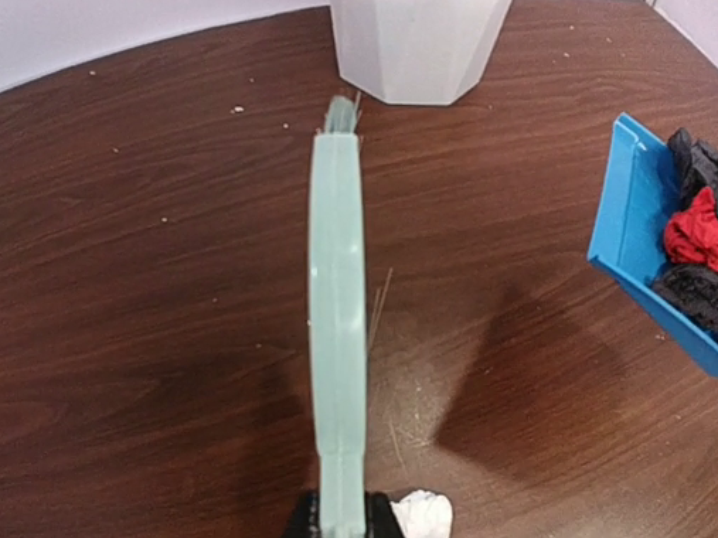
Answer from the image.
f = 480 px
Between point (x=544, y=172) and point (x=421, y=303), the one more in the foreground is point (x=421, y=303).
Seen from the camera, point (x=191, y=60) lies further off than point (x=170, y=415) by about 19.4 cm.
Of point (x=186, y=101) and point (x=673, y=329), the more remote from the camera is point (x=186, y=101).
In camera coordinates, point (x=526, y=194) has a depth of 40.4 cm.
